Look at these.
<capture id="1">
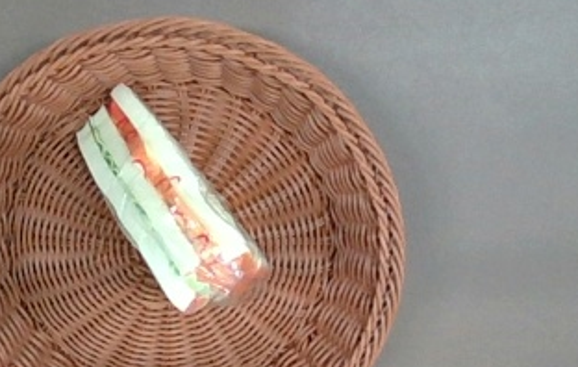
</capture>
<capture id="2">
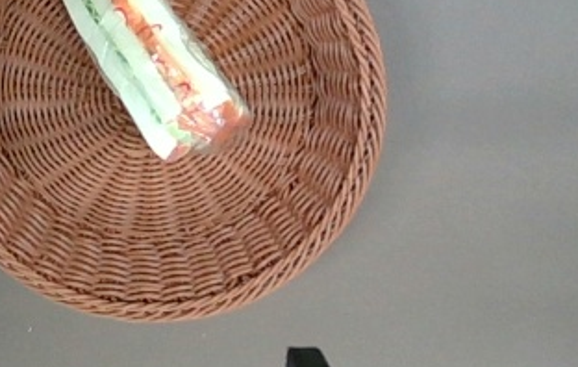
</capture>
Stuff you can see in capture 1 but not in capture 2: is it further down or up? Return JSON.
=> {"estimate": "up"}
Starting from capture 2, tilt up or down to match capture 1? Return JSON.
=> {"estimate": "up"}
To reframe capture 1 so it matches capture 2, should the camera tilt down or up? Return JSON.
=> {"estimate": "down"}
